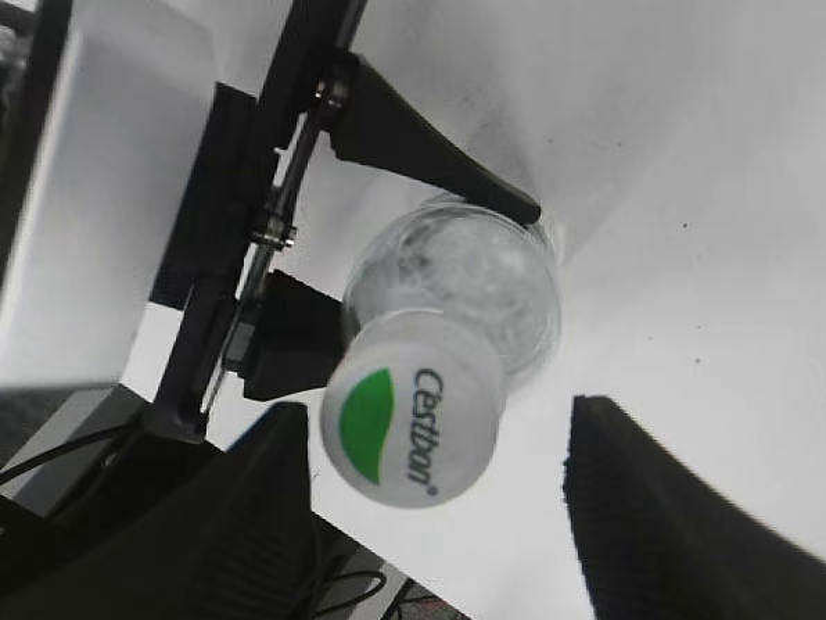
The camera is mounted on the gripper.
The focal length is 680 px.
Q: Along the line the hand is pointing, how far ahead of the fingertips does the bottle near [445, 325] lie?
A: 1.3 centimeters.
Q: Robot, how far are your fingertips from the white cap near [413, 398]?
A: 1.3 centimeters.
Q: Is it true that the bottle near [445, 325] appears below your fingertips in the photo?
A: No.
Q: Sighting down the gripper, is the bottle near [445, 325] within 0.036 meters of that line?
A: Yes.
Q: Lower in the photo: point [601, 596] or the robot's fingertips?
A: Point [601, 596].
